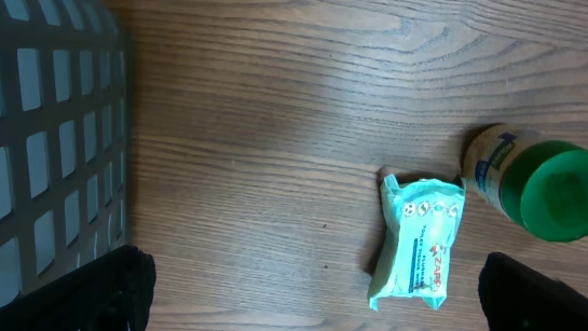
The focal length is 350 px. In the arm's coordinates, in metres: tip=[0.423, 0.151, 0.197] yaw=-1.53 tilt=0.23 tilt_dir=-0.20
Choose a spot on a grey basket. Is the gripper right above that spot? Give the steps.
Grey basket: at (46, 44)
Going straight down, the gripper lands at: (298, 128)
Gap right in the picture ≈ -0.107 m
Gap up in the picture ≈ 0.060 m
Picture right, in the arm's axes = (cos(yaw), sin(yaw)) = (cos(-1.53), sin(-1.53)) = (0.041, -0.999)
Picture up, in the arm's axes = (-sin(yaw), cos(yaw)) = (0.999, 0.041)
Move = gap right * picture right + gap up * picture up = -0.107 * (0.041, -0.999) + 0.060 * (0.999, 0.041) = (0.056, 0.109) m
Target = tip + move = (0.423, 0.151) + (0.056, 0.109) = (0.479, 0.260) m
Distance to move = sqrt(0.056^2 + 0.109^2) = 0.123 m
Lined up (within 0.02 m)? 0.123 >= 0.02, so no
